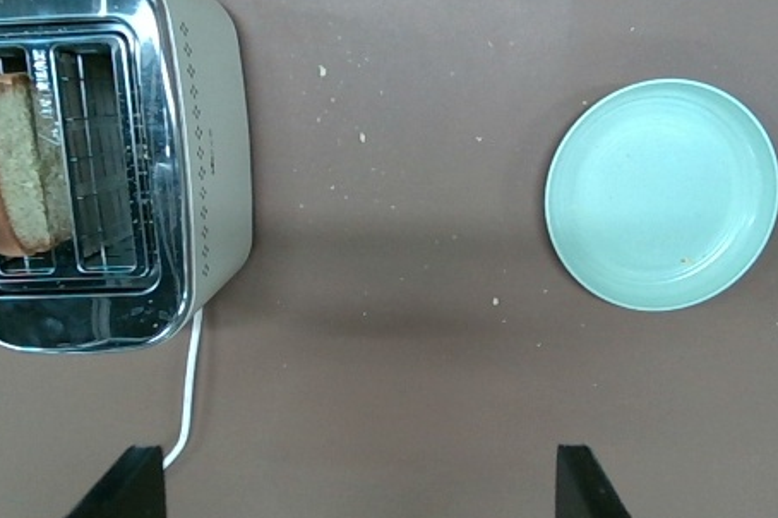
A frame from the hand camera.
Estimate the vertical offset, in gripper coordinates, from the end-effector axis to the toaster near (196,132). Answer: up 87 mm
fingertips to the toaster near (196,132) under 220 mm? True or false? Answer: false
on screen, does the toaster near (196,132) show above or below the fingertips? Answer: above
